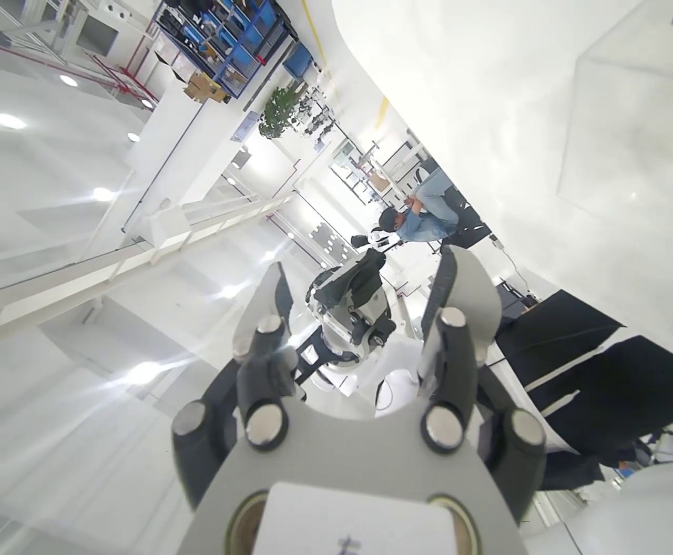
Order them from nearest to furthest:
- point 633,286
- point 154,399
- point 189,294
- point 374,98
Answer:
1. point 633,286
2. point 374,98
3. point 154,399
4. point 189,294

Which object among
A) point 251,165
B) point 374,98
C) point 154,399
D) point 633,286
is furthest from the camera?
point 251,165

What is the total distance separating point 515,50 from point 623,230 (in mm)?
156

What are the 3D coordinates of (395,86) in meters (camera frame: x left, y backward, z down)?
(-0.062, -0.374, -0.277)

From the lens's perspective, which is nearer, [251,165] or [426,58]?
[426,58]

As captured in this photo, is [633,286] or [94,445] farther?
[94,445]

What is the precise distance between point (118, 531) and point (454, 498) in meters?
6.33

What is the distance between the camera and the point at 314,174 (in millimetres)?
6893

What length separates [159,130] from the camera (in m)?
4.54

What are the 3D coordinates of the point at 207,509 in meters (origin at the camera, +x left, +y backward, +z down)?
(0.030, -0.048, 0.051)

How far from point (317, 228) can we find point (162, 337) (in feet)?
14.99

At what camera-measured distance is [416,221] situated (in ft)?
7.71

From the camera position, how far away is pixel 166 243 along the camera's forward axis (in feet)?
16.56

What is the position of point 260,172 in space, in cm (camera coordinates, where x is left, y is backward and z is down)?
(285.3, -692.2, -259.7)

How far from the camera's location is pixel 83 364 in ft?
13.49

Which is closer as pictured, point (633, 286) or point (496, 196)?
point (633, 286)

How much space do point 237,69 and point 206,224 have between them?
3.39 m

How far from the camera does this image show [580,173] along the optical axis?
0.18 meters

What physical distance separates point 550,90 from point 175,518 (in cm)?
645.0

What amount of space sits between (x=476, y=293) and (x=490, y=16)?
7.14 inches

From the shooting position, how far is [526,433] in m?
0.06

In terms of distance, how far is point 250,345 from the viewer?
0.08m

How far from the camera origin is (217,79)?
156.48 inches
